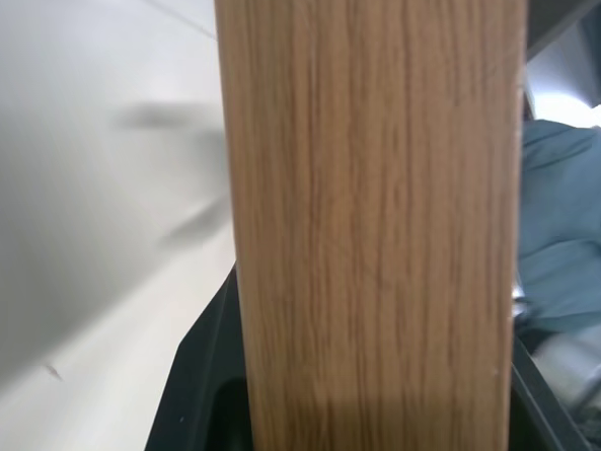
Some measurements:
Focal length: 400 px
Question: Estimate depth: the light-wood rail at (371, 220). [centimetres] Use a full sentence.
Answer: In camera coordinates, the light-wood rail at (371, 220) has a depth of 5.3 cm.

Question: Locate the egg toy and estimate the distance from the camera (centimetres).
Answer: I can't find the egg toy in this picture.

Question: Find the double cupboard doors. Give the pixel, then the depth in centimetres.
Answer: I'd need a view that shows the double cupboard doors, and this one doesn't.

